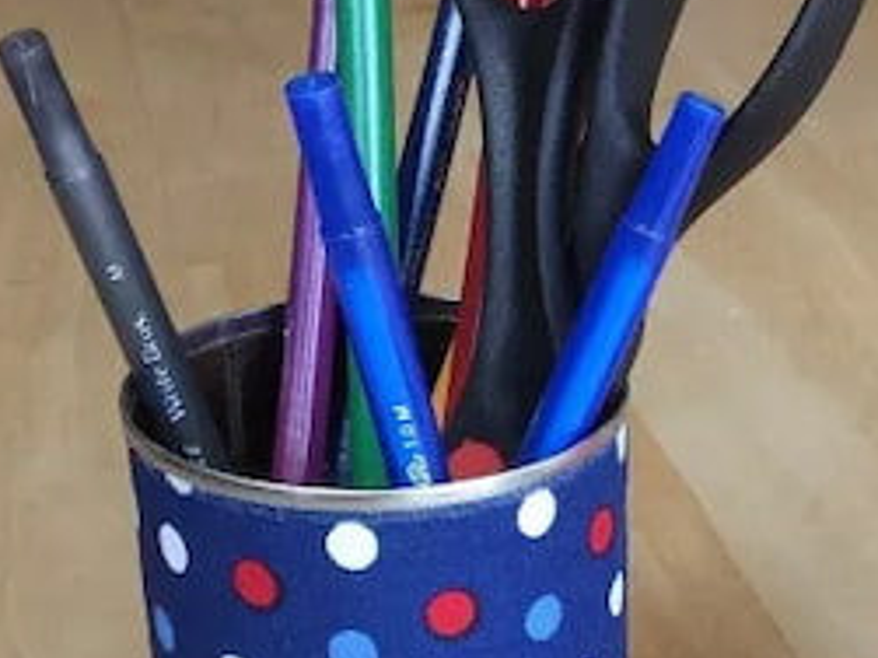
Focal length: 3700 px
(1) What's the depth of the black pen at (110,250) in this frame, in millimetres? Digits only.
Solution: 558
(2) Between the black pen at (110,250) and the pair of scissors at (634,15), what's the distance, in millimetres? Digits only.
Solution: 87
(3) Where along the depth axis is the pair of scissors, counting from the camera, in millimetres? Digits only.
Solution: 561
(4) Please tell me the depth of the point at (428,596) as seen from the camera. (in millimetres) Digits only.
Solution: 555
(5) how far away is the point at (543,348) from the camera in this shot
(in millimetres) Digits only.
Solution: 580
